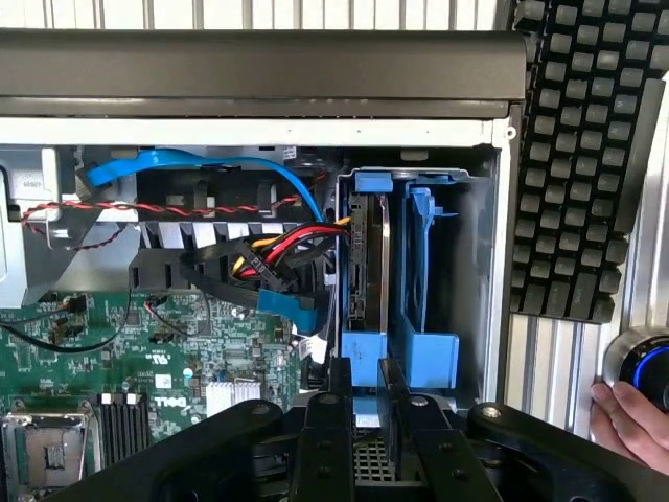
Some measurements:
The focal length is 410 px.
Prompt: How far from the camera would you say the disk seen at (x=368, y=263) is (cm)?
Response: It's roughly 19.4 cm from the lens.

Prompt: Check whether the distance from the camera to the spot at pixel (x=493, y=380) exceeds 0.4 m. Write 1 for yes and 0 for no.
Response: 0

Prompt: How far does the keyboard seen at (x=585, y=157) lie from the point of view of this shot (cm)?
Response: Looks like 30.6 cm.

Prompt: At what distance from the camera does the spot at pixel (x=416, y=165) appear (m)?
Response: 0.190 m or so.

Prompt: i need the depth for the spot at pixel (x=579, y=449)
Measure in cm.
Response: It's about 8.6 cm away.

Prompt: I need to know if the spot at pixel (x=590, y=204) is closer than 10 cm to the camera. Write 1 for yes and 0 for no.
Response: 0

